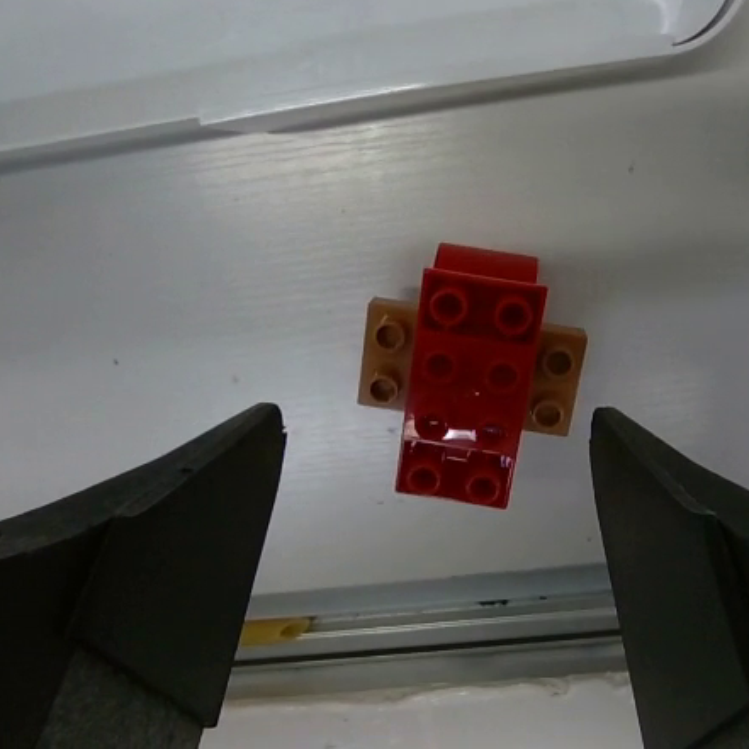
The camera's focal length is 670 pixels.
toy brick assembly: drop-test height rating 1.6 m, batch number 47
> Follow the gripper's pointing line: does it get within 1.7 centimetres of the spot at pixel (388,359)?
no
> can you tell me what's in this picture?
a few red and brown toy building bricks stuck together sit on a whitish surface between two dark gripper fingers, with the edge of a white plastic tray or similar item at the top.
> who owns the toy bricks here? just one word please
unknown
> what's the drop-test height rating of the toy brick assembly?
its drop-test height rating is 1.6 m.
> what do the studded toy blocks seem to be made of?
they look like they're made of hard, shiny plastic.
> Tell me the along-axis distance from the gripper's tips to the spot at pixel (388,359). No need to be exact. Say it as you would aloud.
four centimetres
> In this image, how far are the gripper's fingertips from the white tray at pixel (411,95)? No need to be exact. Say it as you would aloud.
ten centimetres
